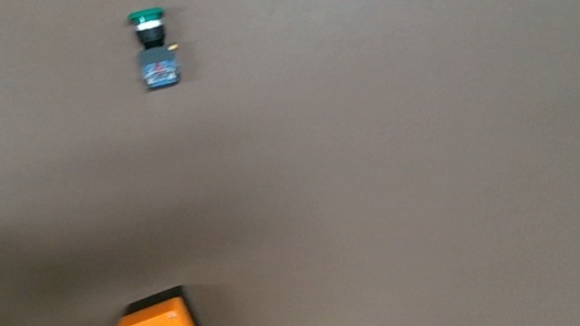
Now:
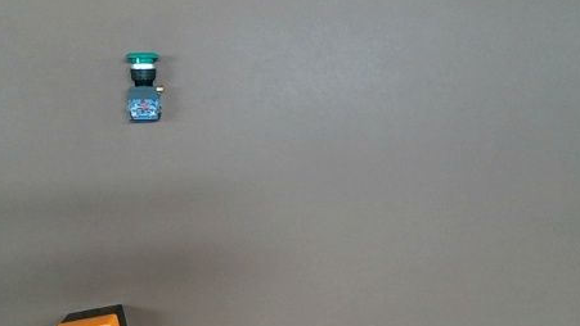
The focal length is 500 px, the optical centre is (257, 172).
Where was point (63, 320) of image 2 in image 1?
[126, 312]
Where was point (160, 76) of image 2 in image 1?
[170, 32]
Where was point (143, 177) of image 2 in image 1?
[175, 148]
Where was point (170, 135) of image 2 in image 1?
[195, 96]
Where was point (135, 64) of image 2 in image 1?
[140, 25]
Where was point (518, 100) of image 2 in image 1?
out of view
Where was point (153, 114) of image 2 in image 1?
[172, 77]
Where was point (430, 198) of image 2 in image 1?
[495, 109]
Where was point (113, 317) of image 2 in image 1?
[177, 300]
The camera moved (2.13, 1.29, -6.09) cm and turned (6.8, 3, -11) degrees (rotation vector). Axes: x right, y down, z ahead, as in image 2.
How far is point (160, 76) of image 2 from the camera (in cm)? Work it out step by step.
Same point in image 1: (170, 32)
Lens distortion: small
With the camera's turn undone = (170, 32) rotated by (-6.8, -3, 11) degrees = (168, 77)
Parallax in x = 168 − 160 = 8 px, too small to triangulate
Depth ≈ 60.2 cm
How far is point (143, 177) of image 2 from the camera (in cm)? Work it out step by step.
Same point in image 1: (175, 148)
Lens distortion: small
With the camera's turn undone = (175, 148) rotated by (-6.8, -3, 11) degrees = (148, 189)
Parallax in y = 189 − 177 = 12 px
Pixels from centre = 189 − 172 = 17 px
Depth = (focal length × move down − pixels from centre × move ahead) / parallax = (500 × 1.29 − 17 × (-6.09)) / 12 = (645 − (-103.53)) / 12 = 748.53 / 12 = 62.4 cm
